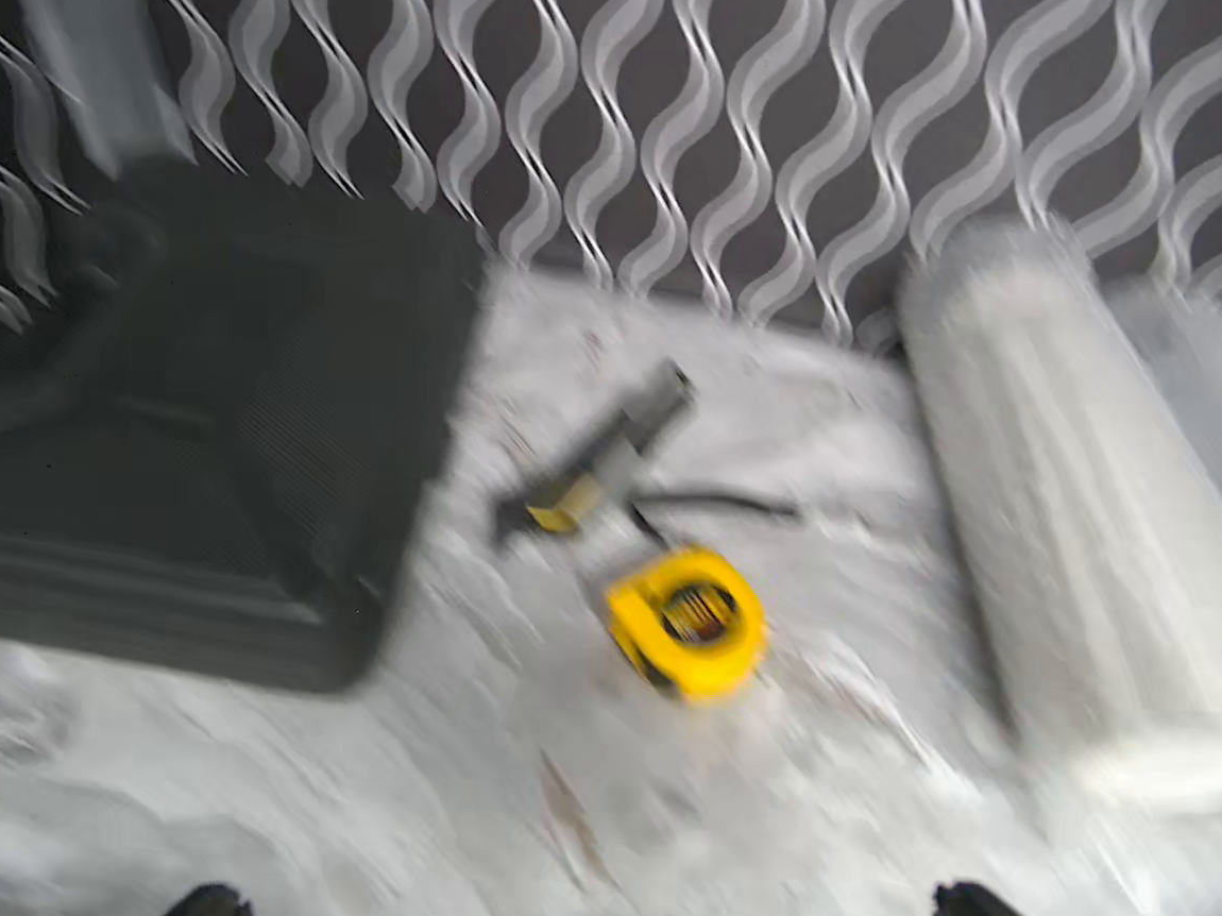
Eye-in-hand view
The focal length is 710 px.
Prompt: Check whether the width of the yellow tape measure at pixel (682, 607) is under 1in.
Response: No

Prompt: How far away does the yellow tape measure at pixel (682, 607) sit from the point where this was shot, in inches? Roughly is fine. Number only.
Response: 12

